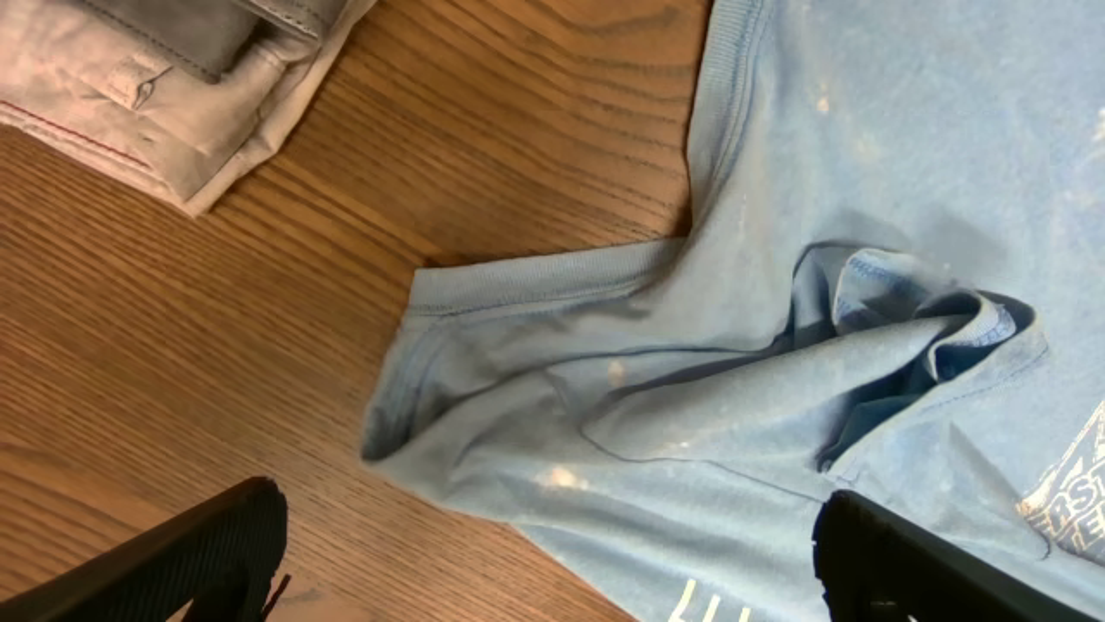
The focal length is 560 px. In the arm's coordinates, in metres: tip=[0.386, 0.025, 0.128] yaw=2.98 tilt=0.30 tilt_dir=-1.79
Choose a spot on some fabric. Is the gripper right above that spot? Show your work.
Fabric: at (639, 396)
Where the gripper would land: (545, 346)
Gap right in the image ≈ 0.037 m
Gap up in the image ≈ -0.018 m
Image right, in the arm's axes = (cos(yaw), sin(yaw)) = (cos(2.98), sin(2.98)) = (-0.987, 0.161)
Image up, in the arm's axes = (-sin(yaw), cos(yaw)) = (-0.161, -0.987)
Move = gap right × image right + gap up × image up = 0.037 × (-0.987, 0.161) + (-0.018) × (-0.161, -0.987) = (-0.034, 0.024) m
New position = tip + move = (0.386, 0.025) + (-0.034, 0.024) = (0.352, 0.049) m
Length of the move = √((-0.034)² + 0.024²) = 0.042 m
Lined up (within 0.02 m)? 0.042 ≥ 0.02, so no
